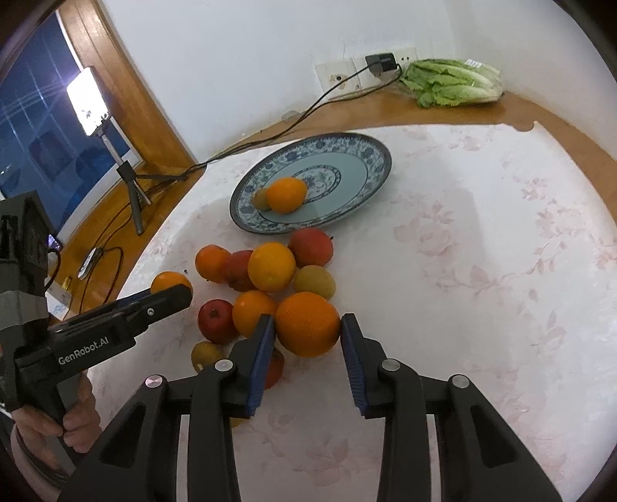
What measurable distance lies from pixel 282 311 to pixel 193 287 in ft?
0.45

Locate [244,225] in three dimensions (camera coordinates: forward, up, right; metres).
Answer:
(0.212, 0.031, -0.061)

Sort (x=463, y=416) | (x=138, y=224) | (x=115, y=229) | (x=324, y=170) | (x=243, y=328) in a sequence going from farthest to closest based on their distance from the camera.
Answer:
(x=115, y=229) > (x=138, y=224) > (x=324, y=170) > (x=243, y=328) > (x=463, y=416)

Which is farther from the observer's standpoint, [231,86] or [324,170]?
[231,86]

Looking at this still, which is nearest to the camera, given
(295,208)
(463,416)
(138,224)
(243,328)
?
(463,416)

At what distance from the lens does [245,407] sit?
0.06 m

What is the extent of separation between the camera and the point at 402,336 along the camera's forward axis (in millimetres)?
127

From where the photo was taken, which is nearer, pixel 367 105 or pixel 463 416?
pixel 463 416

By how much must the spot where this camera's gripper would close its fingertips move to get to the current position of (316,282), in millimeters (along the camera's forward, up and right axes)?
(14, 22, 2)

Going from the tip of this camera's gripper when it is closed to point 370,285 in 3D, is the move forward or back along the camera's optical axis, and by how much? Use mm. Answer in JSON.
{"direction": "forward", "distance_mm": 25}

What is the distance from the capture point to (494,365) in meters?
0.09

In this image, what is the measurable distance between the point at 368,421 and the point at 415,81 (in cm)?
48.8

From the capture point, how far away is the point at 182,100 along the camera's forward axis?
35.8 centimetres

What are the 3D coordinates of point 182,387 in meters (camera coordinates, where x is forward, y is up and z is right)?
(0.067, -0.046, -0.046)

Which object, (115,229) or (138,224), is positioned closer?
(138,224)

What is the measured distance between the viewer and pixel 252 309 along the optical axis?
0.14 meters

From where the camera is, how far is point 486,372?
94 mm

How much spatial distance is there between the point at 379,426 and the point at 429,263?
0.11 meters

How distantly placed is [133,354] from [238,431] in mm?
157

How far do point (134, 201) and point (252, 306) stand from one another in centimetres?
41.3

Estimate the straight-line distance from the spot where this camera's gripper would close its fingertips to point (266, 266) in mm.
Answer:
46

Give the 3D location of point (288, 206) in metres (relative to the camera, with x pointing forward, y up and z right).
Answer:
(0.209, 0.047, -0.021)

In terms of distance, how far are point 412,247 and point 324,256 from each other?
65mm

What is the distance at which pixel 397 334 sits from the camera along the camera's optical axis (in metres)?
0.13

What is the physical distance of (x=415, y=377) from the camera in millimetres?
69

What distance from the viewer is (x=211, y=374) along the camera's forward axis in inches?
2.73

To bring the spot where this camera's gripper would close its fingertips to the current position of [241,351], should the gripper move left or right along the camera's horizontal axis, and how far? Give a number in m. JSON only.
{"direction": "left", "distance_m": 0.029}
